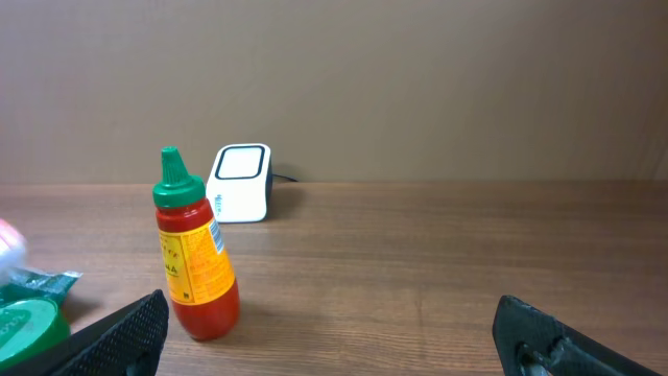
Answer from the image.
Along the line the hand is pointing, how far ahead of the fingertips does the green-capped container at pixel (33, 324) lie?
4.0 inches.

The white barcode scanner sideways from the fingers: how far?
5.5 inches left or so.

How far must the end effector travel sideways and vertically to aim directly at the green-capped container at pixel (33, 324)?
I'd say 8.3 inches left and 4.5 inches down.

what's the forward distance to the white barcode scanner from the fingertips along the gripper's axis
The white barcode scanner: 15.8 inches.

